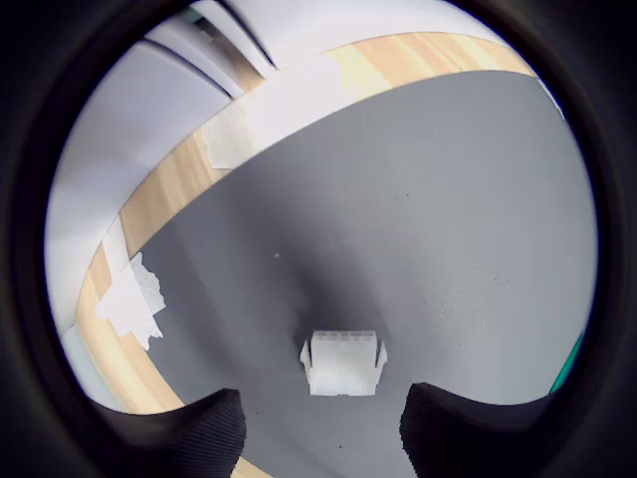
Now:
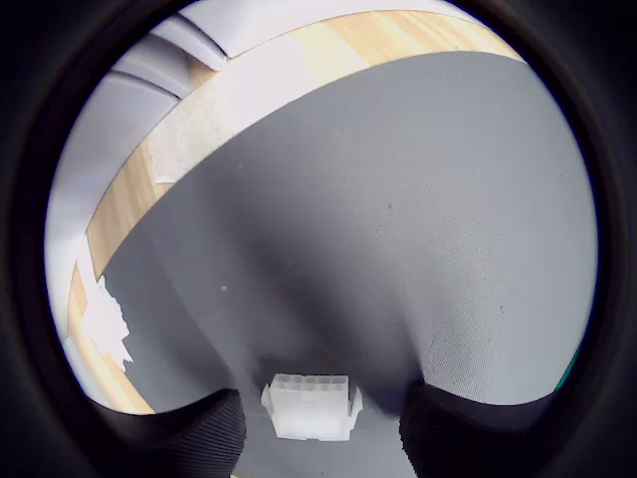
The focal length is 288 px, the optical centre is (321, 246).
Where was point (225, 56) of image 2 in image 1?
[273, 66]
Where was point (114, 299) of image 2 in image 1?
[152, 273]
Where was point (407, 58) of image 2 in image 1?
[420, 80]
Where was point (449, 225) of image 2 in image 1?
[450, 210]
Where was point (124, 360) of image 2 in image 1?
[151, 337]
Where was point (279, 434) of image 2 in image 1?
[312, 392]
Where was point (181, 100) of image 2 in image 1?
[234, 99]
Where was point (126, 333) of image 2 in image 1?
[162, 307]
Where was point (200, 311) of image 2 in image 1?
[250, 277]
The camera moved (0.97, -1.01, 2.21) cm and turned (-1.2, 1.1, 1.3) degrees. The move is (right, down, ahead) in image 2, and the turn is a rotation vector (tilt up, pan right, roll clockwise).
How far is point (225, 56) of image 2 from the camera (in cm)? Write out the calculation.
Match in image 1: (273, 66)
Lens distortion: too large to triangulate
Depth by eye ≈ 6.4 cm
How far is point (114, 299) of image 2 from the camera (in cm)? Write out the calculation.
Match in image 1: (152, 273)
Lens distortion: too large to triangulate
Depth by eye ≈ 8.2 cm
